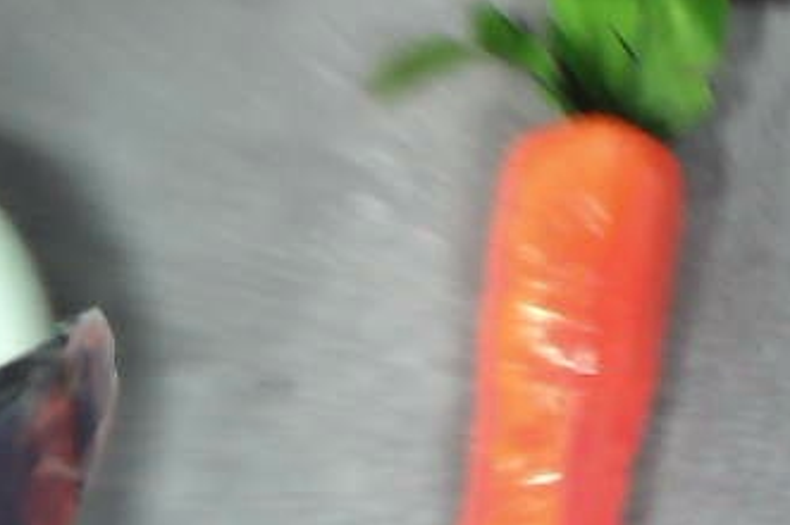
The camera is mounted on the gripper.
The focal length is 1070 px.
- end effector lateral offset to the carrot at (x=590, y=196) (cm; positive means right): 2.1
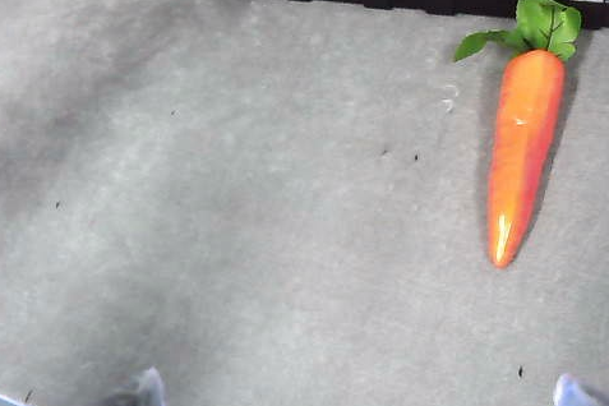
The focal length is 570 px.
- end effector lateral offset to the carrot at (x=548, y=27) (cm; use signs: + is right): 12.1
